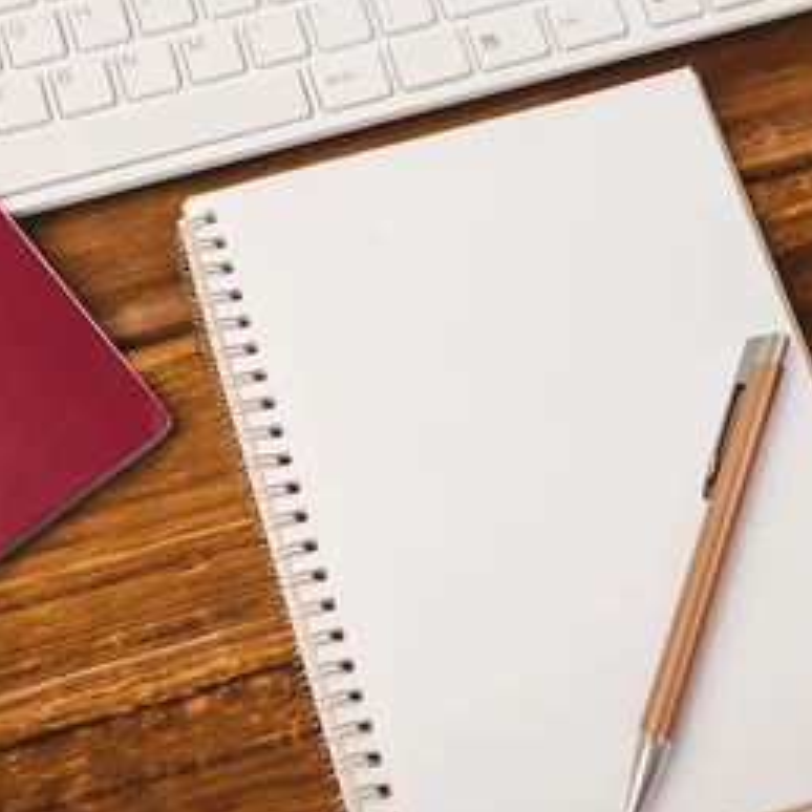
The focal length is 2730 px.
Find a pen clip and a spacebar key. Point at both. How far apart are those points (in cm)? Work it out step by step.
Pen clip: at (744, 369), depth ≈ 74.7 cm
Spacebar key: at (136, 133), depth ≈ 76.7 cm
Offset in the image plane ≈ 18.1 cm
Depth offset = 76.7 − 74.7 = 2.0 cm
Distance = √(offset in the image plane² + depth offset²) = √(18.1² + 2.0²) = 18.2 cm
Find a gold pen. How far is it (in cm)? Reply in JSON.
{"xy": [709, 555], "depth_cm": 72.3}
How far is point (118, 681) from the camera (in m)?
0.73
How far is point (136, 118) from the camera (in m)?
0.77
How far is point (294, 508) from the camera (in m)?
0.73
